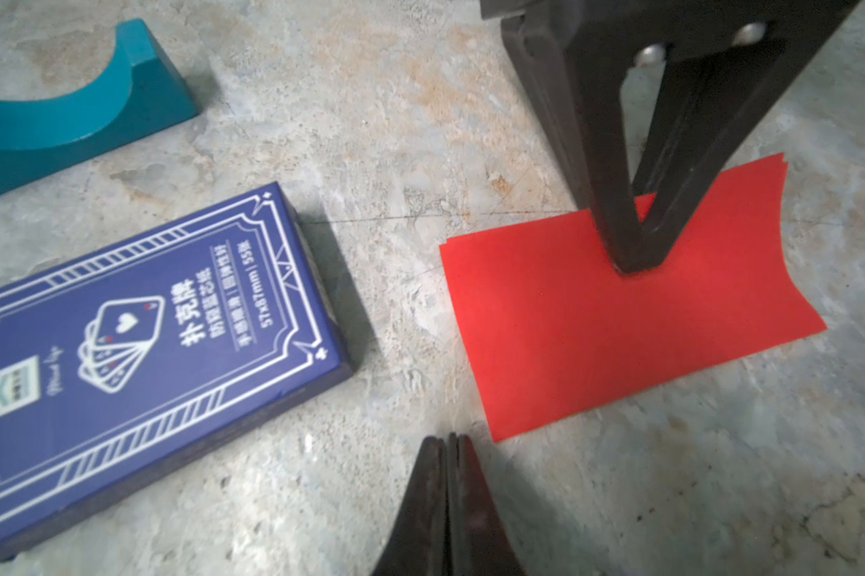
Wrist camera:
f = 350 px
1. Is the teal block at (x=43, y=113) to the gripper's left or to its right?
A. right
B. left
B
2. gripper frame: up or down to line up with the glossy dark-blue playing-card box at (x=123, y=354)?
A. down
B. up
B
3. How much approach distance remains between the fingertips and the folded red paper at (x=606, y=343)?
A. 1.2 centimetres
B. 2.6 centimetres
B
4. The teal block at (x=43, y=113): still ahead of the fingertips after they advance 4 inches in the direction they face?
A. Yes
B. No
B
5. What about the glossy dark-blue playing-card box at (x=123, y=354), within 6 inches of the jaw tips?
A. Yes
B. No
A
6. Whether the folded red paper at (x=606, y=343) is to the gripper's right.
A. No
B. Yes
B
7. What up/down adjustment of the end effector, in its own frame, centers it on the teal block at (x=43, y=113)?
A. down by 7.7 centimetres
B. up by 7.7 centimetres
B
